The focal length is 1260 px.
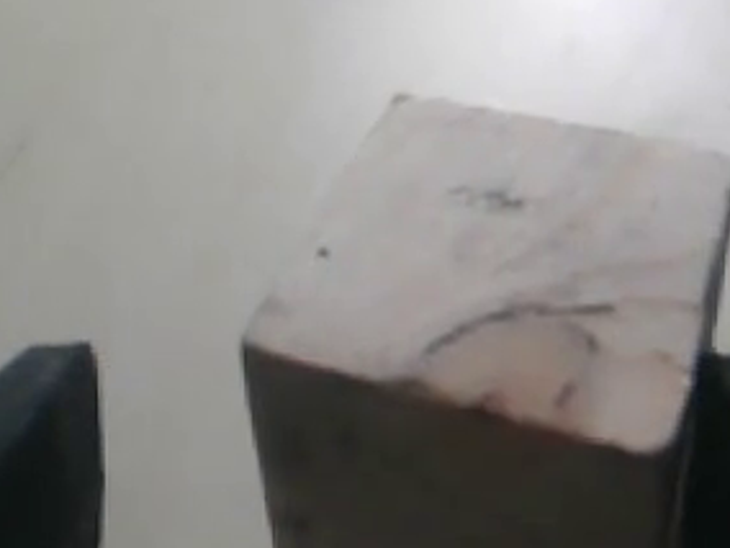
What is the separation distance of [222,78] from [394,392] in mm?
428

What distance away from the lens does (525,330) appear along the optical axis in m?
0.11

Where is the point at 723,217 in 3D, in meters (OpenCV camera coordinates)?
(0.035, -0.005, 0.122)

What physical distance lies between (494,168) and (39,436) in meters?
0.05

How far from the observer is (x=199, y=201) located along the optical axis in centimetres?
47.1

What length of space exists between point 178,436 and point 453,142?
281 millimetres

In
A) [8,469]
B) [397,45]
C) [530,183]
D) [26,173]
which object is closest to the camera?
[8,469]

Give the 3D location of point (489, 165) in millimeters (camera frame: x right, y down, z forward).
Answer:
(13, -11, 129)

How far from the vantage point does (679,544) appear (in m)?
0.12

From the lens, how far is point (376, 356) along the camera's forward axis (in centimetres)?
11.3

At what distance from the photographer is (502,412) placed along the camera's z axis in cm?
10.8

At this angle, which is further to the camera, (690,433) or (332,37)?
(332,37)

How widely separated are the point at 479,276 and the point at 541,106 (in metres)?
0.39

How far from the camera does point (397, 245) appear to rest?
0.400ft

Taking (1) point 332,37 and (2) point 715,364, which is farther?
(1) point 332,37

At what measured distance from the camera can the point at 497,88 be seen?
51.0 cm

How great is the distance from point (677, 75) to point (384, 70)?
12.1 centimetres

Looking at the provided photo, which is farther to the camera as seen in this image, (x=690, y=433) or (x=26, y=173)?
(x=26, y=173)

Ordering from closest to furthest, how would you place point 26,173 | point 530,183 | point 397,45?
point 530,183 < point 26,173 < point 397,45

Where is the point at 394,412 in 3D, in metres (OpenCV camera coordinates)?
(0.003, 0.012, 0.113)

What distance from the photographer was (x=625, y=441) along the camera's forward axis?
4.16 inches

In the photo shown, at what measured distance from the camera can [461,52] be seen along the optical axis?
1.732 feet
